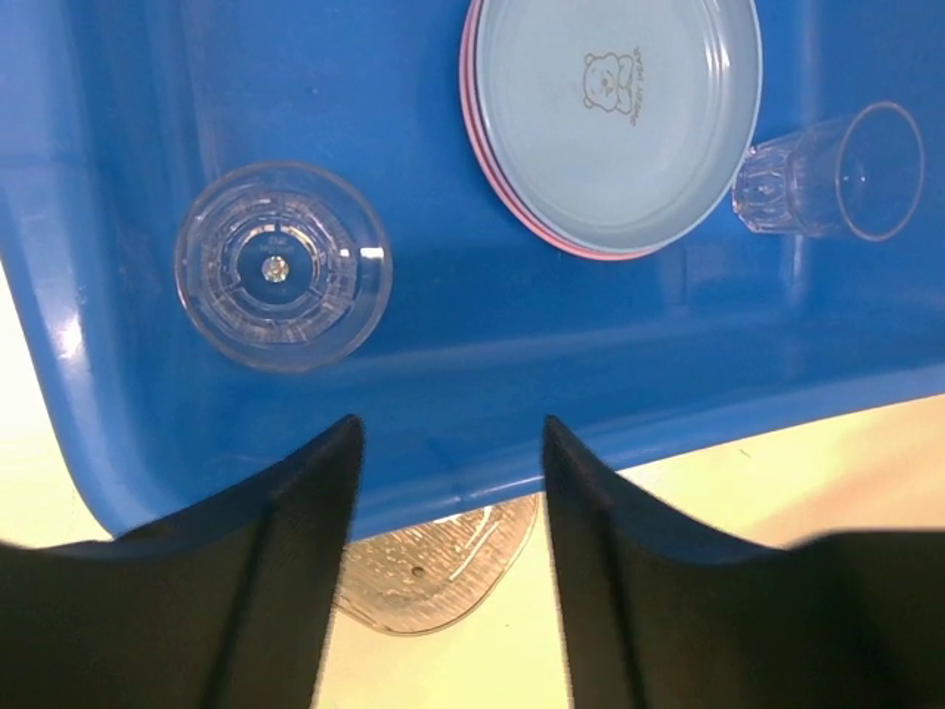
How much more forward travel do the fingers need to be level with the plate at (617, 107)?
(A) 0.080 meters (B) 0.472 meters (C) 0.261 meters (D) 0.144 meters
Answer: (C)
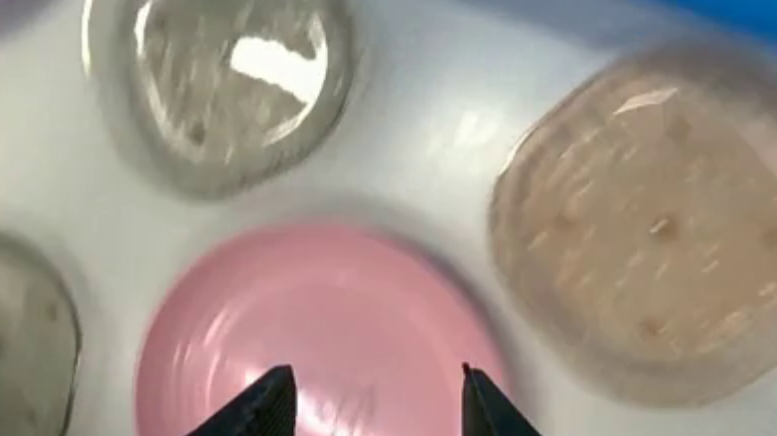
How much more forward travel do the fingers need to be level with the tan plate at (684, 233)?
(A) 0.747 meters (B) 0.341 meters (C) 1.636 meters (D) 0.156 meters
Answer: (D)
